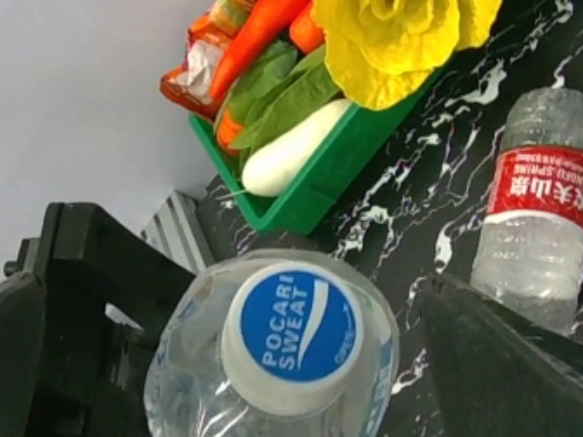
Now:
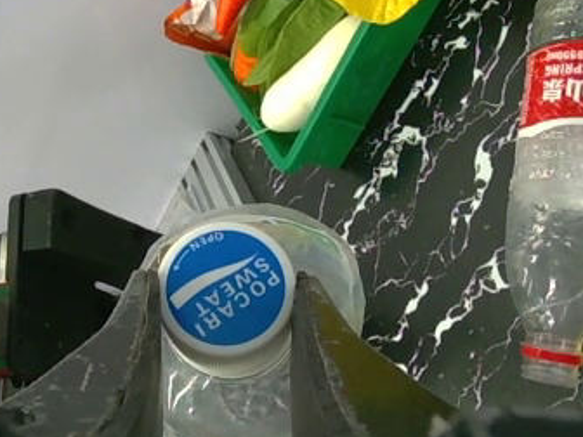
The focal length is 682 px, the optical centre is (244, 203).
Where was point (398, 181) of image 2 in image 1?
[362, 254]
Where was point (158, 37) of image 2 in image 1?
[150, 92]
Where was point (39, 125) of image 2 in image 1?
[16, 156]
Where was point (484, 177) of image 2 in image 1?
[444, 259]
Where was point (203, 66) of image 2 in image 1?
[185, 127]
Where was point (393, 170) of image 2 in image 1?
[358, 244]
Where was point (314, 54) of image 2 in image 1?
[300, 129]
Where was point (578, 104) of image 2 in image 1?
[540, 200]
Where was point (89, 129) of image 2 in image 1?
[64, 168]
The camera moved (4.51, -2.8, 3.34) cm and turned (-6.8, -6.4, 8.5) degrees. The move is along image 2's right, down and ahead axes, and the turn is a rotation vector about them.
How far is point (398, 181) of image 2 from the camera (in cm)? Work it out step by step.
Match in image 1: (362, 254)
Lens distortion: small
Corrected for the turn = (362, 254) rotated by (6.8, 6.4, -8.5) degrees = (443, 149)
Parallax in x = 443 − 398 = 45 px
Pixels from centre = 443 − 244 = 199 px
Depth = (focal length × move right − pixels from centre × move ahead) ÷ parallax = (682 × 4.51 − 199 × 3.34) ÷ 45 = (3075.82 − 664.66) ÷ 45 = 2411.16 ÷ 45 = 53.6 cm
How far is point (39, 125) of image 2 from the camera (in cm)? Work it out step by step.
Match in image 1: (16, 156)
Lens distortion: small
Corrected for the turn = (16, 156) rotated by (6.8, 6.4, -8.5) degrees = (85, 105)
Parallax in x = 85 − 39 = 46 px
Pixels from centre = 85 − 244 = -159 px
Depth = (focal length × move right − pixels from centre × move ahead) ÷ parallax = (682 × 4.51 − (-159) × 3.34) ÷ 46 = (3075.82 − (-531.06)) ÷ 46 = 3606.88 ÷ 46 = 78.4 cm
